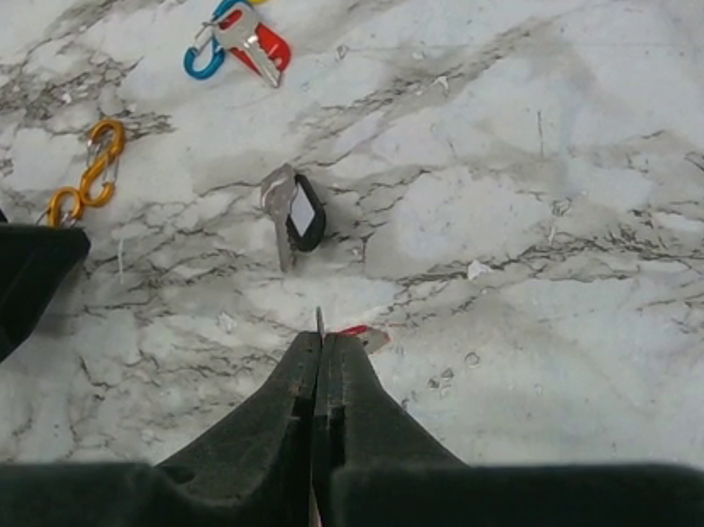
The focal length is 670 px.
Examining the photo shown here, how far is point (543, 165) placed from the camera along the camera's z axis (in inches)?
10.95

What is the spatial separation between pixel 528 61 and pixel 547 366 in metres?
0.13

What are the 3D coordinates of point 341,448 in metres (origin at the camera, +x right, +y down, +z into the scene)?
(-0.001, 0.023, 0.083)

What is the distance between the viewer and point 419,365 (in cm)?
27.9

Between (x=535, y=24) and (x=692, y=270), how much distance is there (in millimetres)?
127

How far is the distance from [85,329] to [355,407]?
11.68 inches

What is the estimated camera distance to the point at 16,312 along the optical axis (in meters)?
0.33

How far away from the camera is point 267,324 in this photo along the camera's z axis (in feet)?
1.03

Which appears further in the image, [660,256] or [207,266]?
[207,266]

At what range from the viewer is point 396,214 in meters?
0.30

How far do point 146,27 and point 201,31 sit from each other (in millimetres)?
47

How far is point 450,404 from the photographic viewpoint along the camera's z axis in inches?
10.65

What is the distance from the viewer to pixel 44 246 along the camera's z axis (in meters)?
0.34

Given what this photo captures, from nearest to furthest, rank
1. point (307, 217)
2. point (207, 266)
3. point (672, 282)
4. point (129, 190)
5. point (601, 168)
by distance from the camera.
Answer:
point (672, 282), point (601, 168), point (307, 217), point (207, 266), point (129, 190)

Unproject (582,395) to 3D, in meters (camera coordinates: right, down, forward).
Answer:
(0.087, 0.050, 0.251)

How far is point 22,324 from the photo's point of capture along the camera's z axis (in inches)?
12.94

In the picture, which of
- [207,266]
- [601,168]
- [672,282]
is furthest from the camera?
[207,266]

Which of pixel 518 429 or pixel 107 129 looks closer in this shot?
pixel 518 429

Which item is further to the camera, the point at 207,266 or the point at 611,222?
the point at 207,266

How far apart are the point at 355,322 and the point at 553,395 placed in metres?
0.09

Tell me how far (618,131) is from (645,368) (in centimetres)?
9.6

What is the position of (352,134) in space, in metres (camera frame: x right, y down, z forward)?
(0.000, -0.061, 0.319)

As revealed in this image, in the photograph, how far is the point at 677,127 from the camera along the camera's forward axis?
26.0cm
